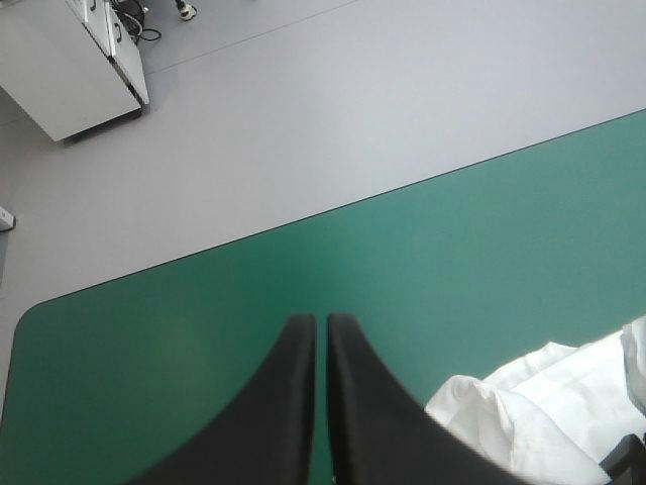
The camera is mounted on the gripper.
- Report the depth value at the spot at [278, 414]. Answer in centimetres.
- approx. 7.5 centimetres
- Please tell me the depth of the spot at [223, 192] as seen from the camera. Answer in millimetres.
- approx. 1765 millimetres
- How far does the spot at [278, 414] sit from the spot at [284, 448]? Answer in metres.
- approx. 0.009 metres
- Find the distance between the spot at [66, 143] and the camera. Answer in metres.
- approx. 2.140 metres
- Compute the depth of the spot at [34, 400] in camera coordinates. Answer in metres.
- approx. 0.549 metres
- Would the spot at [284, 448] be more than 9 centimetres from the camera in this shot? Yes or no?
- no
